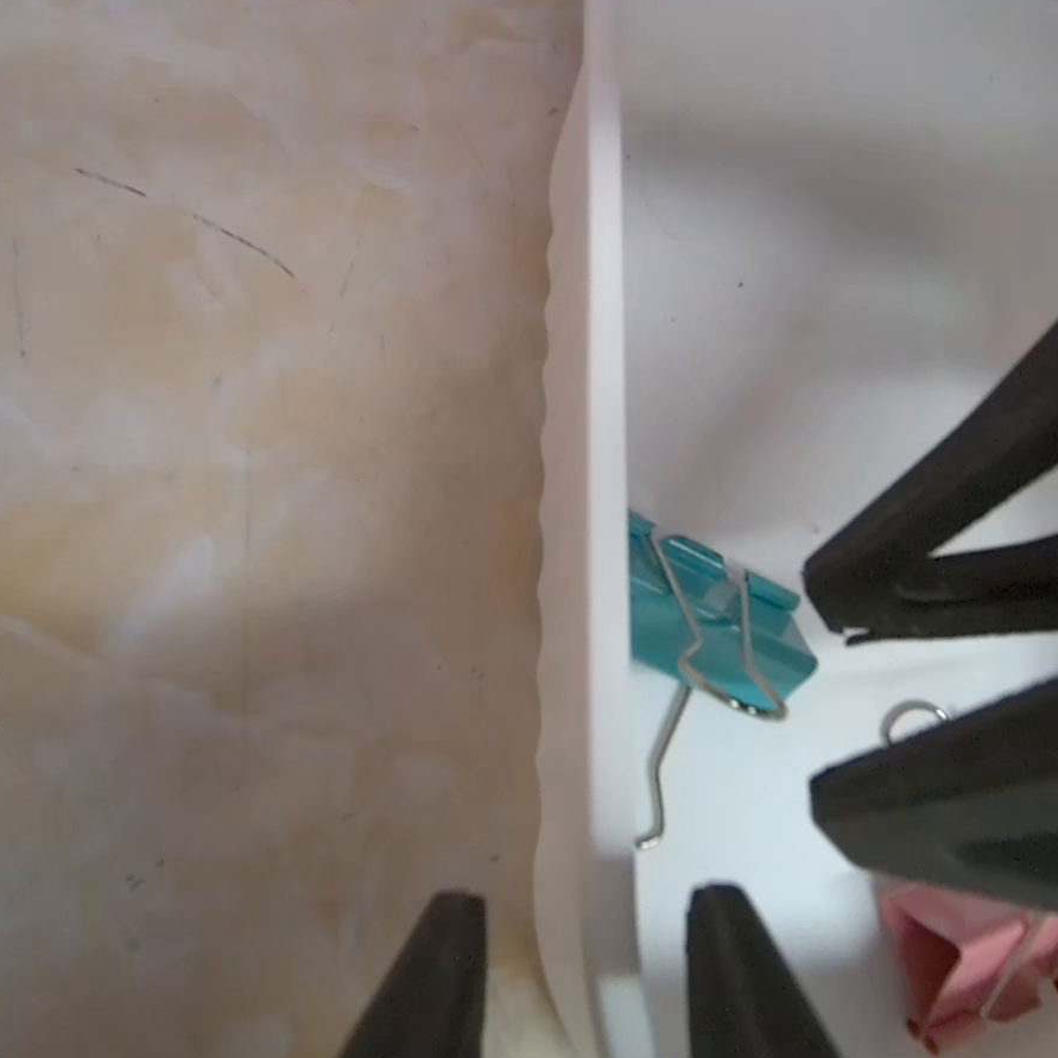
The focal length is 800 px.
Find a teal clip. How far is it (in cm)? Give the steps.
Pixel: (710, 618)
Edges: (679, 680), (734, 566)
Apparent size = √((734 - 679)² + (680 - 566)²) = 127 px
Actual size ≈ 2.8 cm
Distance from the camera = focal length · actual size / apparent size = 800 · 2.8 / 127 = 17.6 cm
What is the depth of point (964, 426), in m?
0.113
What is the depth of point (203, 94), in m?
0.186
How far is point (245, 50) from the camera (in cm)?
19.4
